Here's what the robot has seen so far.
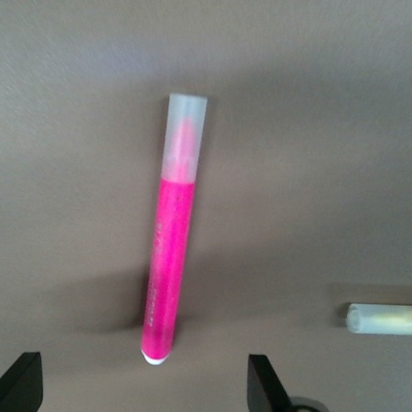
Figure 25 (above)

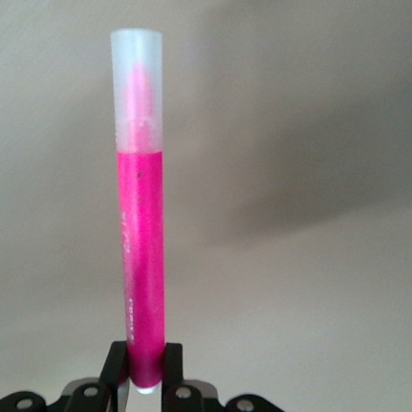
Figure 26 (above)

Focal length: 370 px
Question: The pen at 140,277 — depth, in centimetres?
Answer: 13.0

